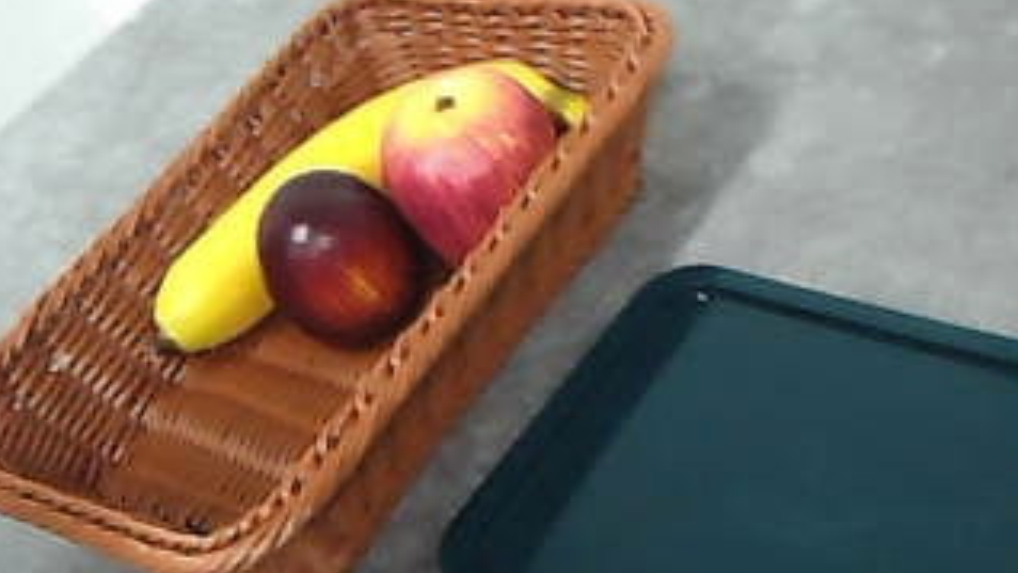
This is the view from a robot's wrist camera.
> which direction does the dark tray @ column 920, row 555 need to be dragged to reach the dark maroon fruit @ column 344, row 257, right or left?
left
> Imagine someone sliding the dark tray @ column 920, row 555 over to the red apple. Right or left, in the image?
left
> Is the red apple over 6.5 inches across? Reply YES or NO.
NO
> Relative to the dark tray @ column 920, row 555, is the red apple up or down in the image?
up
> right or left: where does the banana have to go to get to the red apple?
right
> With the dark tray @ column 920, row 555 as the reference, is the dark maroon fruit @ column 344, row 257 down or up on screen?
up
